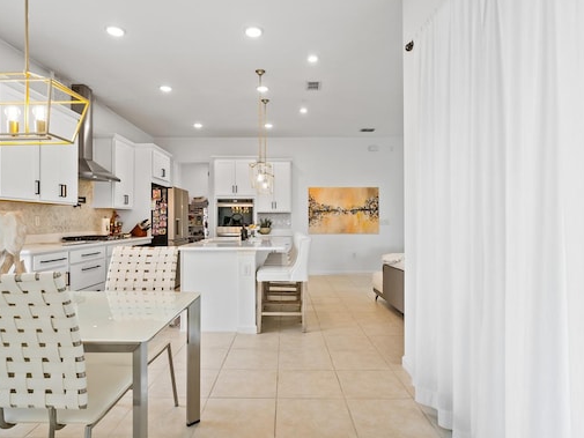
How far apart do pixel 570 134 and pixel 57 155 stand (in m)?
4.69

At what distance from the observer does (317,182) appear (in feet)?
25.6

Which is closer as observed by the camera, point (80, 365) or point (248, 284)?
point (80, 365)

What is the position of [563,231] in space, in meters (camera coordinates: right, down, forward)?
(0.89, 0.04, 1.22)

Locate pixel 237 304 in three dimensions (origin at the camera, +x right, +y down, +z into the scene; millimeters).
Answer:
(-581, 908, 3853)

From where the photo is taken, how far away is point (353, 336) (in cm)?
369

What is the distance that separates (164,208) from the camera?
661cm

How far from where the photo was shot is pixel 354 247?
7880 mm

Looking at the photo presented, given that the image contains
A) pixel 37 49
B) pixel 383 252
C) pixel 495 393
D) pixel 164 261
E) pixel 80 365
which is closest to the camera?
pixel 80 365

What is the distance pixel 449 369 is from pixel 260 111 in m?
4.82

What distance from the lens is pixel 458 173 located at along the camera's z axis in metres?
1.98

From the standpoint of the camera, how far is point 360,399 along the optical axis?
243 centimetres

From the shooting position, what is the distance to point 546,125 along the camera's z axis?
1.27 metres

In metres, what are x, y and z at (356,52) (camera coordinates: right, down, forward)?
(0.70, -1.80, 3.91)

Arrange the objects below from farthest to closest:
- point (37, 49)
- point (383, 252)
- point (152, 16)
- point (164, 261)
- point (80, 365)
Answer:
point (383, 252)
point (37, 49)
point (152, 16)
point (164, 261)
point (80, 365)

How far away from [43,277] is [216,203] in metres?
6.27

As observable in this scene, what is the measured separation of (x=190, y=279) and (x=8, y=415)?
2.50 meters

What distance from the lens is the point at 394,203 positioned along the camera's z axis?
7944mm

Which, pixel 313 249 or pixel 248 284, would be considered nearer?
pixel 248 284

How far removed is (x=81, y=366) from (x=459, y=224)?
1839 millimetres

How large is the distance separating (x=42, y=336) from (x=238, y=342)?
2.42 meters

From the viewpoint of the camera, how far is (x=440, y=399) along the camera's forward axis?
6.85ft

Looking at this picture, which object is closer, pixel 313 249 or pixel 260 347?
pixel 260 347
